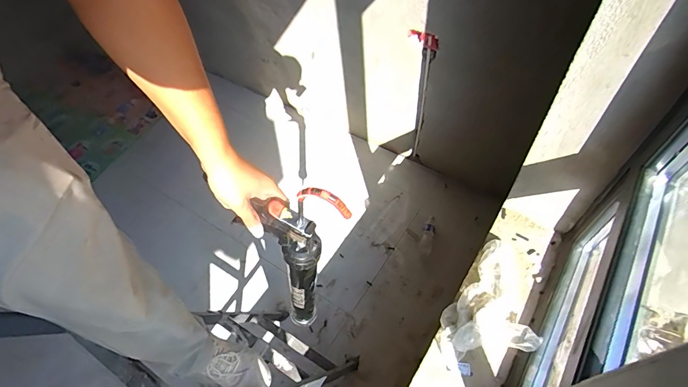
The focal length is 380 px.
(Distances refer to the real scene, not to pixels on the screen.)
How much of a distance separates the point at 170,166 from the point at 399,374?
6.153 feet

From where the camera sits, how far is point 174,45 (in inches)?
16.18

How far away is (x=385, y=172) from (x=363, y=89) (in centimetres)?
51.4

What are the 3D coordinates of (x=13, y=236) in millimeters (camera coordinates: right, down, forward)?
(-354, 46, 406)

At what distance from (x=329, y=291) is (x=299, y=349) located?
18.27 inches

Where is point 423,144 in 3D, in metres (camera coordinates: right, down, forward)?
(0.466, -0.290, 2.233)

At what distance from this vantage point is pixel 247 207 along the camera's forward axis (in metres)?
0.538

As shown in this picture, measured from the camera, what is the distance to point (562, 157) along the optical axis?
3.286 ft

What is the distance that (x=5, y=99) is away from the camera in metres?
0.397

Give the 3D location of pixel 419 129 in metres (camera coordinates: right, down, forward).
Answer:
(0.424, -0.355, 2.114)

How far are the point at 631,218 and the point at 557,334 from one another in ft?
1.309

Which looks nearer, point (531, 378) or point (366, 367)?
point (531, 378)

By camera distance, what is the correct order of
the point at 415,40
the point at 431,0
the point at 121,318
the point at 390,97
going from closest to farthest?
the point at 121,318
the point at 431,0
the point at 415,40
the point at 390,97

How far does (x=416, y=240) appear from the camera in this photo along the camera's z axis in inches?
78.83

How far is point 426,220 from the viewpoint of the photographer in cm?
204.0

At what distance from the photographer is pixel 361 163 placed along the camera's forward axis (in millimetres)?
2425

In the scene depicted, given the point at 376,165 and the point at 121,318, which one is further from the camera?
the point at 376,165

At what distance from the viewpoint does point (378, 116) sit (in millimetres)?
2218

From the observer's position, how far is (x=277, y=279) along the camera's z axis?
1.963 m

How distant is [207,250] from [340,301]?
32.36 inches

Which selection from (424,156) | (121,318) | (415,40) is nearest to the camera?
(121,318)

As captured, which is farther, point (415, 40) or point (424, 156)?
point (424, 156)

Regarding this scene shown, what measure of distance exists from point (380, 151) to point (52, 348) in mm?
1989
